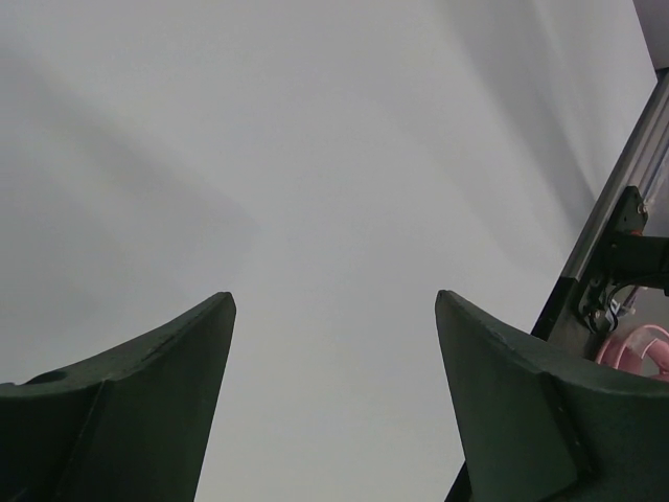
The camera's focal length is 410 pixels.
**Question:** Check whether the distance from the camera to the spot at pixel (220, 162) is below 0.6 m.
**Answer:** Yes.

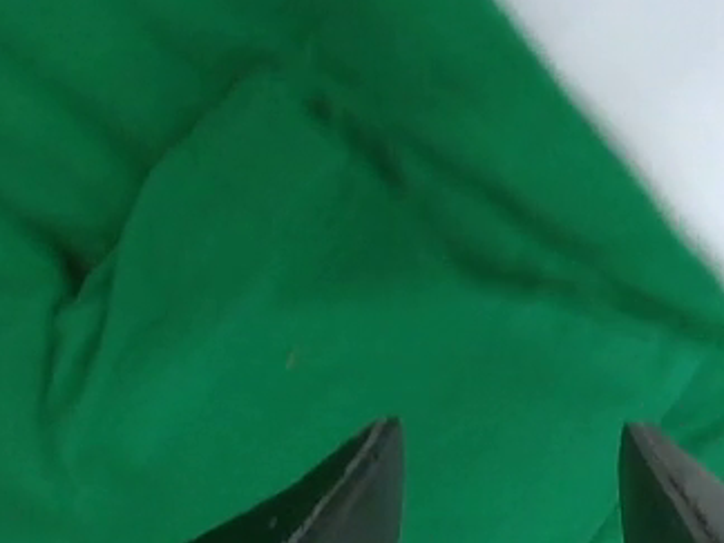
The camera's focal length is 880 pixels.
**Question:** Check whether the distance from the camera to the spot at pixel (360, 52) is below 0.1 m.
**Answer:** No.

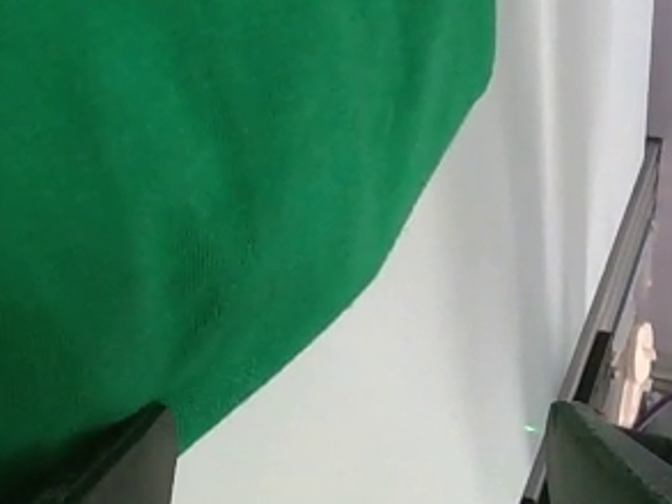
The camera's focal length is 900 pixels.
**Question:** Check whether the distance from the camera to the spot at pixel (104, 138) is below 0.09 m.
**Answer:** No.

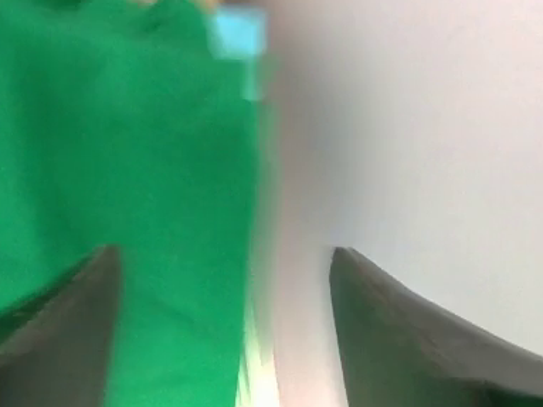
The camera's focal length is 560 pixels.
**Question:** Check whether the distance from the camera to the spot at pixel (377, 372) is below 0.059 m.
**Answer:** No.

